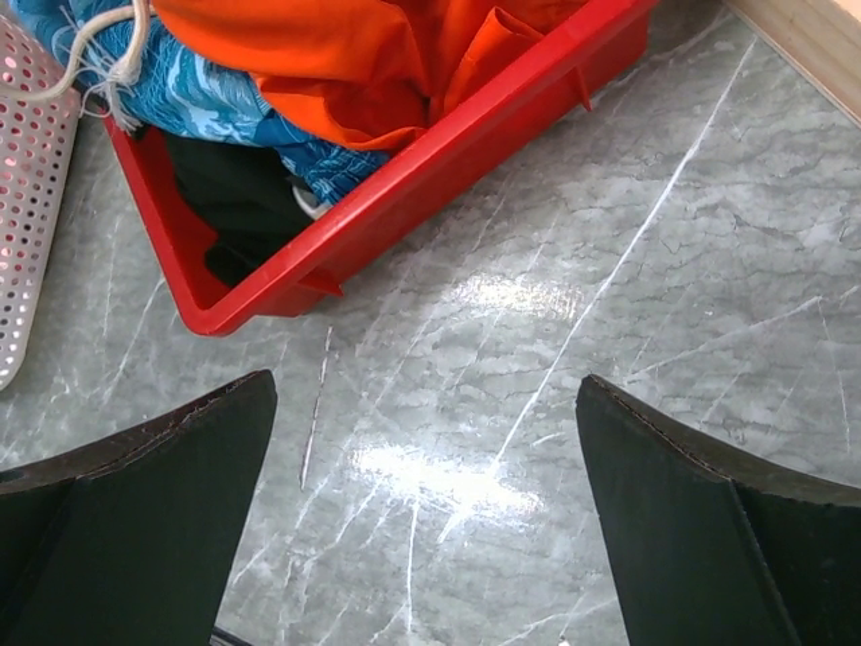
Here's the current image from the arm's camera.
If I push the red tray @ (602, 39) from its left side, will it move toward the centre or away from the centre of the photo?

Away from the centre.

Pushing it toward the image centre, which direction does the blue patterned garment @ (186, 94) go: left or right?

Right.

